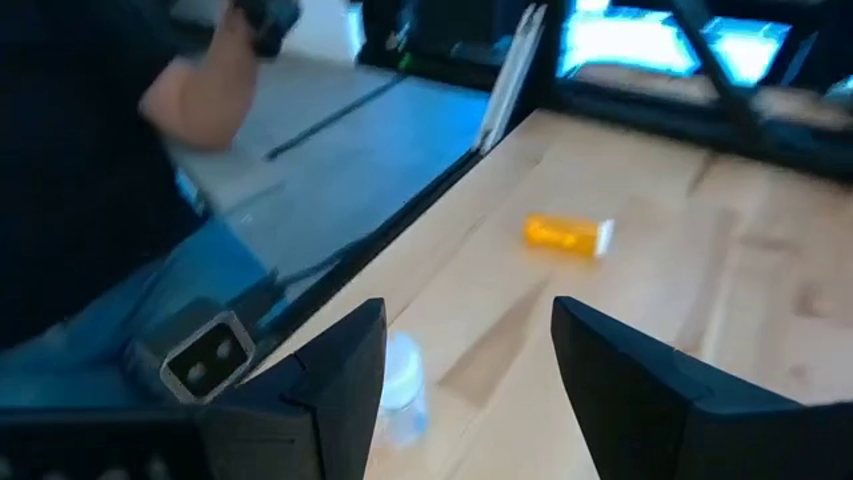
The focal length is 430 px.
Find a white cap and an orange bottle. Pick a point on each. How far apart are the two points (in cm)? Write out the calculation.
White cap: at (404, 367), depth ≈ 20.0 cm
Orange bottle: at (579, 235), depth ≈ 32.6 cm
Gap across the image ≈ 13.8 cm
Depth gap = 32.6 − 20.0 = 12.6 cm
Total distance = √(gap across the image² + depth gap²) = √(13.8² + 12.6²) = 18.7 cm
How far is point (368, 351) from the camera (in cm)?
8.4
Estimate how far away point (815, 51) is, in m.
0.628
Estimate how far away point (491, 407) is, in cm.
24.5
